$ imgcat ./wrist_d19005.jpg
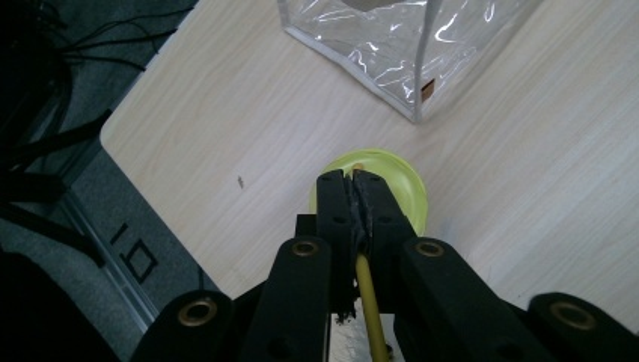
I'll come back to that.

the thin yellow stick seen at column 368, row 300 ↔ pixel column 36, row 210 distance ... 67.7 in
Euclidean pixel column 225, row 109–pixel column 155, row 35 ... 44.4 in
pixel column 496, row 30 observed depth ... 13.3 in
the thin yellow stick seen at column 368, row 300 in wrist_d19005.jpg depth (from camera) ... 3.0 in
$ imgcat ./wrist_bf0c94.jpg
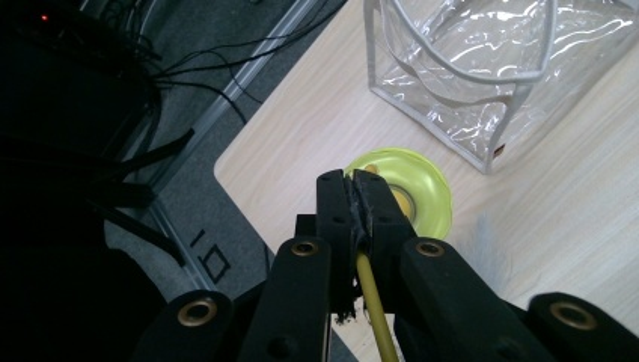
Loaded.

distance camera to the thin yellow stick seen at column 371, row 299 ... 3.0 in
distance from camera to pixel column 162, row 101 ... 63.7 in
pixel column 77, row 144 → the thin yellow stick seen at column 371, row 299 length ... 69.2 in
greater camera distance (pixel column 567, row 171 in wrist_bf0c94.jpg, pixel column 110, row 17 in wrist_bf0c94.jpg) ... Pixel column 110, row 17 in wrist_bf0c94.jpg
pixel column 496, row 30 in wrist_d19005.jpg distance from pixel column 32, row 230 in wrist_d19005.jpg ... 59.0 in
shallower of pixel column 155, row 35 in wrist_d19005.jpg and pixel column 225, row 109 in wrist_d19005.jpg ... Pixel column 225, row 109 in wrist_d19005.jpg
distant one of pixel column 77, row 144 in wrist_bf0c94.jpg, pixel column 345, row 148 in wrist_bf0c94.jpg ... Pixel column 77, row 144 in wrist_bf0c94.jpg
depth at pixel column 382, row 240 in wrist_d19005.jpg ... 3.3 in
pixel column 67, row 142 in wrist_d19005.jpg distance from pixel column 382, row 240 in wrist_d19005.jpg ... 60.1 in
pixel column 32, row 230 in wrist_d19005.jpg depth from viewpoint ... 45.6 in
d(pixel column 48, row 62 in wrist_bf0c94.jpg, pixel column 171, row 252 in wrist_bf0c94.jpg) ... 33.9 in
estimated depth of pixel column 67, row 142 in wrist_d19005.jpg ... 48.9 in
